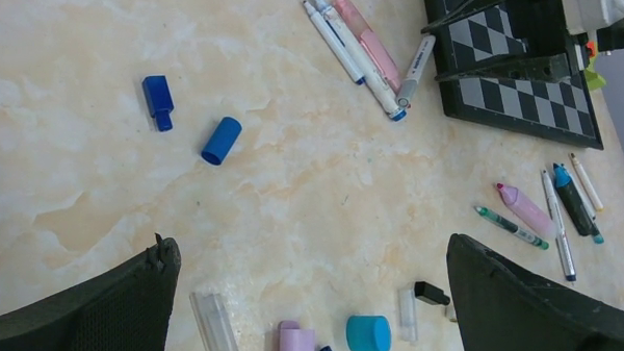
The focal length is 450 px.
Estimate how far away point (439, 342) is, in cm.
37.5
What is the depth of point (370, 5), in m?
0.435
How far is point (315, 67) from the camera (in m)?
0.373
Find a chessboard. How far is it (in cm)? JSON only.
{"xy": [543, 109], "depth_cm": 54.3}
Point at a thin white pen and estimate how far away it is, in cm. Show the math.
Location: (322, 26)
Edge pixels: (305, 1), (361, 82)
Apparent span = sqrt((361 - 305)^2 + (82 - 1)^2) = 98 px
True span ≈ 8.3 cm
Distance from the camera = focal length * true span / apparent span = 450 * 8.3 / 98 = 38.1 cm
